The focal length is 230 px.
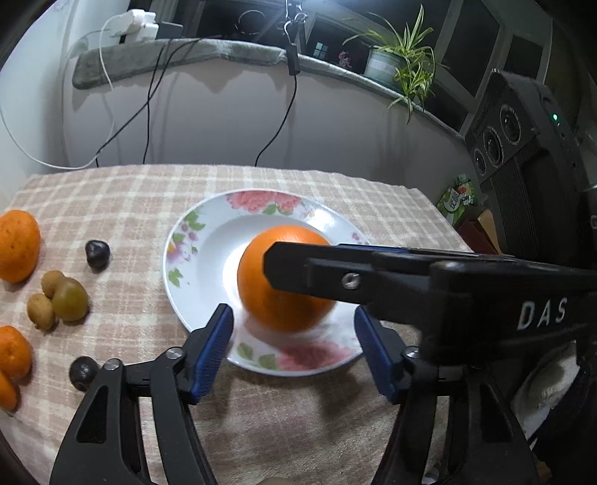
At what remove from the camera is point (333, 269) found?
0.215ft

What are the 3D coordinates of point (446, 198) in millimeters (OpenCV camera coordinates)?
(583, -189, 722)

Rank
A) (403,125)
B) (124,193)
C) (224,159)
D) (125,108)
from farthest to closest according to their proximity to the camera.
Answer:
1. (403,125)
2. (224,159)
3. (125,108)
4. (124,193)

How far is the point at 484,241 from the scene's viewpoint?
61.0cm

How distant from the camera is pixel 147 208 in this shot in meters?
0.207

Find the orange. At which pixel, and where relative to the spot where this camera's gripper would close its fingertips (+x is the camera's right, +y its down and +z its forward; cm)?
[261,295], offset (-1.5, -1.3, -2.8)

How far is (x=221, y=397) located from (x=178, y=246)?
4.22 inches

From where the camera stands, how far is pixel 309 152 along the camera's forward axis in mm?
503

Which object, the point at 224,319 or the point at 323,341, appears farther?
the point at 323,341

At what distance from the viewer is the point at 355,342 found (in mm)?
134

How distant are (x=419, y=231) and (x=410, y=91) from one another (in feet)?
0.937

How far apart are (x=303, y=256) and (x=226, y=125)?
1.411ft

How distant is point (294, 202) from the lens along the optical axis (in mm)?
233

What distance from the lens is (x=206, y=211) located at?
187mm

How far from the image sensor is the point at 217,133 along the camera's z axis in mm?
407

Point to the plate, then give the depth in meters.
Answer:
[197,261], 0.161 meters

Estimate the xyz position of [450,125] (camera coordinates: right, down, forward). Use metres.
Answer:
(1.283, -1.002, 1.358)

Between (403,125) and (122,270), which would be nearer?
(122,270)

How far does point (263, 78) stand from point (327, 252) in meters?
0.429
